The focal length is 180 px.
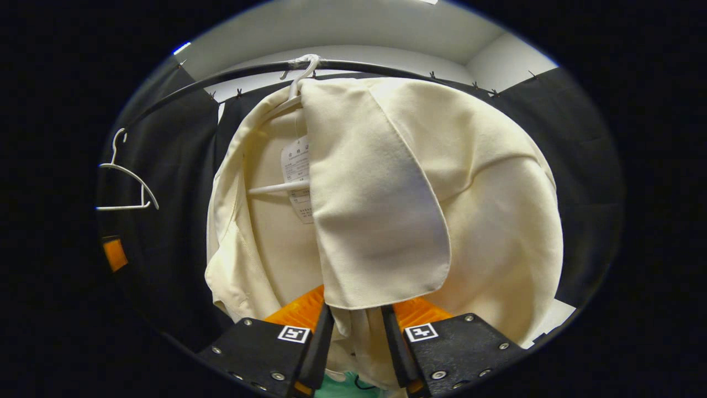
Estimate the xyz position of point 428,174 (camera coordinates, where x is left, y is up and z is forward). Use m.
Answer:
(-0.042, 0.018, 0.093)

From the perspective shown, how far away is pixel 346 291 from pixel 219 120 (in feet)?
4.866

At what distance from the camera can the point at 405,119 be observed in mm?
93

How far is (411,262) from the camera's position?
7.7 centimetres

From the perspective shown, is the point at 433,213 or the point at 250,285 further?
the point at 250,285

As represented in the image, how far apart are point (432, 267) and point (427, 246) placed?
1.2 cm

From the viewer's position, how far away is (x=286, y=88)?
0.491 ft

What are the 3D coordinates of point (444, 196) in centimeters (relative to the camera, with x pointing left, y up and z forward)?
(-5.3, 0.5, 9.6)

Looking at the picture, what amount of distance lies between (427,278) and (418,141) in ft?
0.283

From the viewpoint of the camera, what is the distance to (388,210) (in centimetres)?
7.8

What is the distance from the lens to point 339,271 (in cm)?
8.4

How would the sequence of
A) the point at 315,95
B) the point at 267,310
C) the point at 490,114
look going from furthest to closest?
the point at 267,310 → the point at 315,95 → the point at 490,114

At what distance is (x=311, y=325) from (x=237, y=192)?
153mm

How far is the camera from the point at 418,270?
0.076 metres

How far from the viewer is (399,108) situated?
0.305 ft

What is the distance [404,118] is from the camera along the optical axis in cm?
9.3

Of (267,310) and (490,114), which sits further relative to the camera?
(267,310)

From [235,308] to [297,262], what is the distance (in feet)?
0.282

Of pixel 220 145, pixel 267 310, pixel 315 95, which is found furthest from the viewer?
pixel 220 145

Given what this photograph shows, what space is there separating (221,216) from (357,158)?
0.146m

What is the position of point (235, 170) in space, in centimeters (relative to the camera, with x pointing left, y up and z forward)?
(12.4, 3.9, 14.9)

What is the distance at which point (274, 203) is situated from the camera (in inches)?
6.62

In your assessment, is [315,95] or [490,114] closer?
[490,114]
